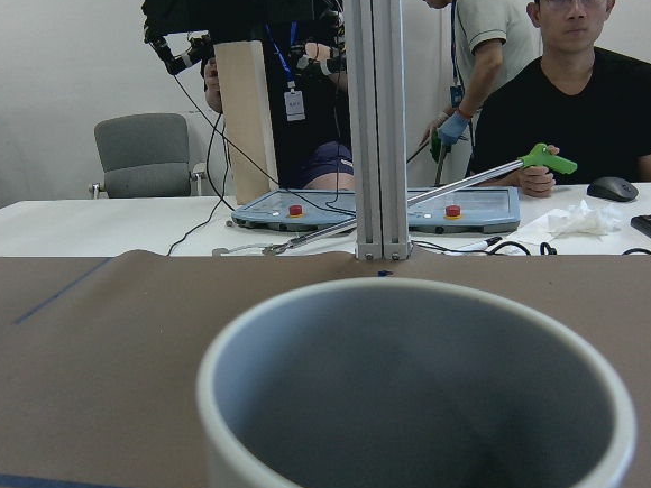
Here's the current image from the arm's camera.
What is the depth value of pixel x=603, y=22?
Approximately 121.8 centimeters
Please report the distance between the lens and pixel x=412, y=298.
Approximately 14.9 centimeters
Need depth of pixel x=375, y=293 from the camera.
Approximately 15.0 centimeters
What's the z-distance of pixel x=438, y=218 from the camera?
Approximately 101.9 centimeters
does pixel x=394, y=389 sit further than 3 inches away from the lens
Yes
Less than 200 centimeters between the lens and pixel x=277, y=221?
Yes
